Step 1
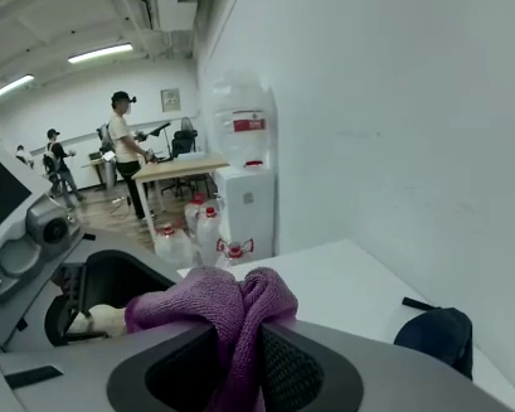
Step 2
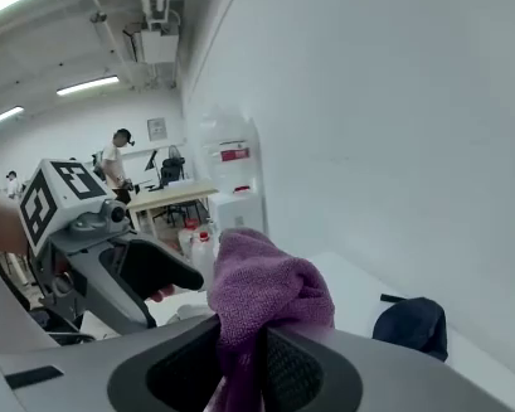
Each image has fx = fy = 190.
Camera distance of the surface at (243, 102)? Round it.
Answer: approximately 1.12 meters
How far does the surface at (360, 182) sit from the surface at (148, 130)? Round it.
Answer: approximately 4.70 meters
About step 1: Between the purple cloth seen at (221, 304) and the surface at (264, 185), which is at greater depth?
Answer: the surface at (264, 185)
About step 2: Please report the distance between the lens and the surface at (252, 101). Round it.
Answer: approximately 1.02 meters
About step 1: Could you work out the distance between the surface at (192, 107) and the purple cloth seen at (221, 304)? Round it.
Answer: approximately 4.85 meters
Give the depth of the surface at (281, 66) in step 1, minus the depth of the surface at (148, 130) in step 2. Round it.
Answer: -3.10 meters
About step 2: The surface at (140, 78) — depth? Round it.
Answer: approximately 3.22 meters
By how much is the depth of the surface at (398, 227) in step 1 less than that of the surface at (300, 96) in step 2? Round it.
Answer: 0.25 meters
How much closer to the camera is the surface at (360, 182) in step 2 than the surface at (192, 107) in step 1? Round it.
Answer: 3.55 meters
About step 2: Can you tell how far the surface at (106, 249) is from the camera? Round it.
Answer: approximately 0.15 meters
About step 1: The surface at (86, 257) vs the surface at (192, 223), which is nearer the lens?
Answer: the surface at (86, 257)
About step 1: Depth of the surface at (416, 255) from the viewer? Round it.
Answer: approximately 0.36 meters
